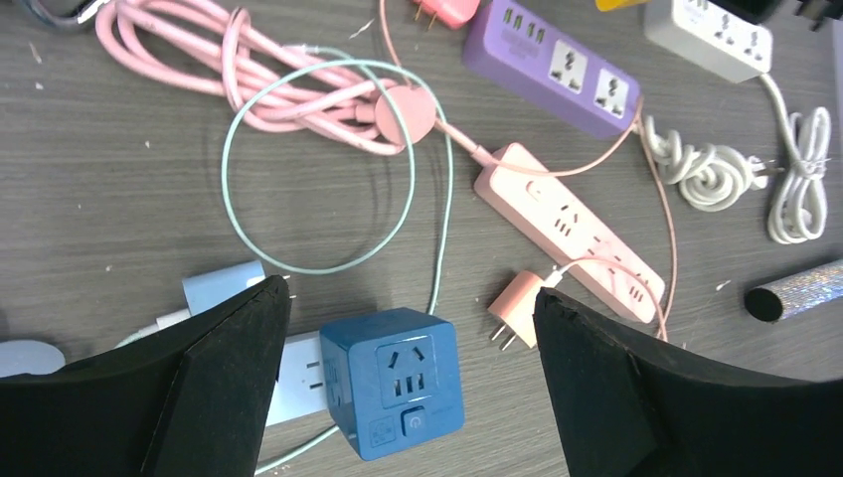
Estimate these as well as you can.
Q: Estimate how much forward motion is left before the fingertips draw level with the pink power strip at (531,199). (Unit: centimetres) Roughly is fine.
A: Approx. 15 centimetres.
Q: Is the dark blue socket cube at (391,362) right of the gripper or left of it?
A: Left.
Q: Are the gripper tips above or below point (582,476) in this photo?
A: Above.
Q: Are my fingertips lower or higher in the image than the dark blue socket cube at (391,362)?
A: Higher.
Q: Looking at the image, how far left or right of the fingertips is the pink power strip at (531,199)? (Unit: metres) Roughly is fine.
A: 0.09 metres to the right.
